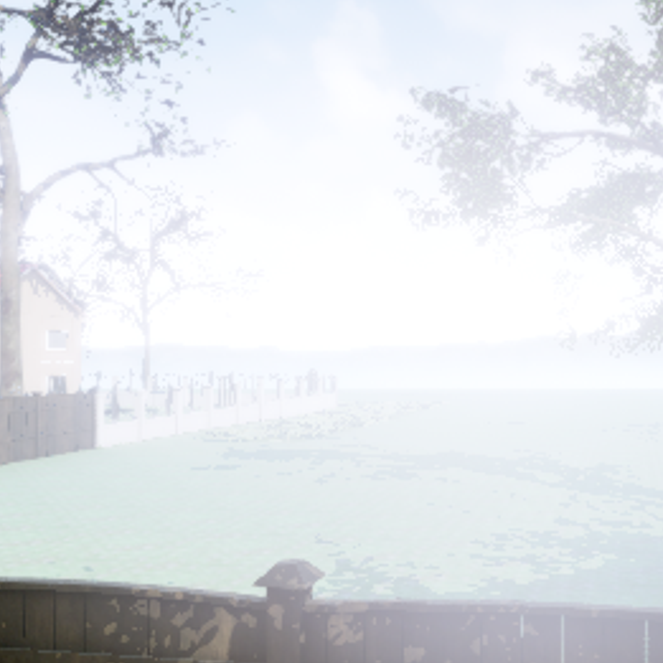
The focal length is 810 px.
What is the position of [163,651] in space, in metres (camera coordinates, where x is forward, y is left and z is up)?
(5.43, 1.00, -2.03)

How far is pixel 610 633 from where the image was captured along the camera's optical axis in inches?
175

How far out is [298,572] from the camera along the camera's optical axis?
505 cm

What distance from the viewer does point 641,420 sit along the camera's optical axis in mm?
47812

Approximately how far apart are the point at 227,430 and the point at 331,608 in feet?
129

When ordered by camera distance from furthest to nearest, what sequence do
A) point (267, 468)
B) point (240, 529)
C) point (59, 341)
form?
point (59, 341), point (267, 468), point (240, 529)

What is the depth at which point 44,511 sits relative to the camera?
22.0 metres

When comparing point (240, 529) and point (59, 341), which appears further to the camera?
point (59, 341)

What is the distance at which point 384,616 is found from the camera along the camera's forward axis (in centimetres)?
493

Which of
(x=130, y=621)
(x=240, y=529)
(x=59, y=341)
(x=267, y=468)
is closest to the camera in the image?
(x=130, y=621)

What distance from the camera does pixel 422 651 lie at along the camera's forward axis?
15.9ft

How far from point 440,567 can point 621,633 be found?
10.6m

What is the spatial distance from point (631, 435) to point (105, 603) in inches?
1474

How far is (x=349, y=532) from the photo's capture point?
59.1ft

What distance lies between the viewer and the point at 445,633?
4791mm

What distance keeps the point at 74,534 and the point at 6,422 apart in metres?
14.5

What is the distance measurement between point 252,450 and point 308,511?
1457 cm

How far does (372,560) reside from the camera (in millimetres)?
15470

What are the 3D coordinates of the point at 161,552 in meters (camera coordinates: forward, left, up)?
(16.94, 3.16, -4.38)

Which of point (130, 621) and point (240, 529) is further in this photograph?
point (240, 529)

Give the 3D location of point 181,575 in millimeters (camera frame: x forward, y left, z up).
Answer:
(15099, 2481, -4329)

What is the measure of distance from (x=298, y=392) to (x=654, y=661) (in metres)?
53.1
